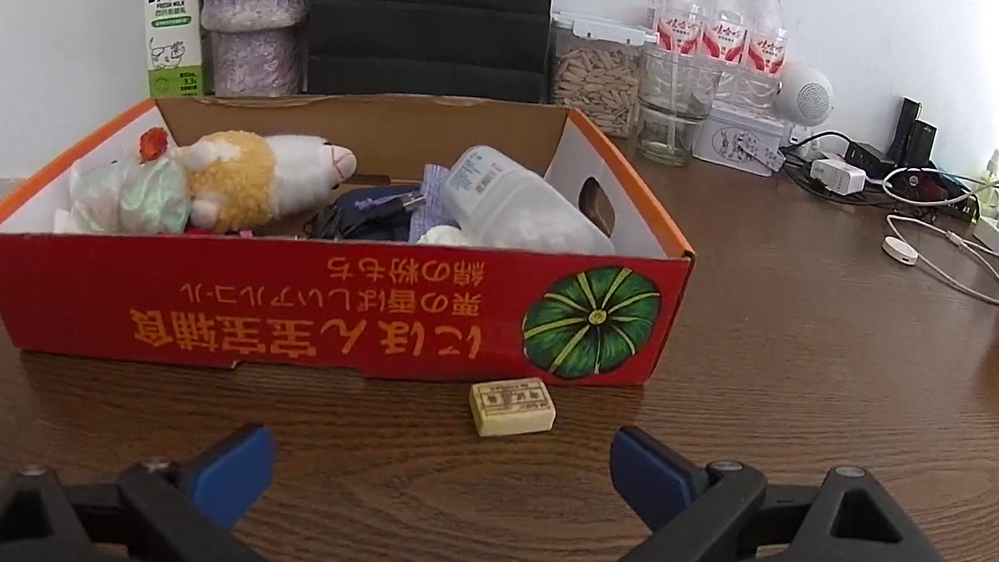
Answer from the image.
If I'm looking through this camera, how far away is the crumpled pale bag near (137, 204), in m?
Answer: 0.250 metres
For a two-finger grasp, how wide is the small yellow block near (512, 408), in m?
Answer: 0.023 metres
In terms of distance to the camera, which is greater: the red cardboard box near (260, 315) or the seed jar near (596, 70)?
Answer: the seed jar
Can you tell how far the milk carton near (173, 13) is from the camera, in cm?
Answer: 55.6 centimetres
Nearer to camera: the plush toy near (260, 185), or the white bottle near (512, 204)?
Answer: the white bottle
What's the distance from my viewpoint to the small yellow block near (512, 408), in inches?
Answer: 8.8 inches
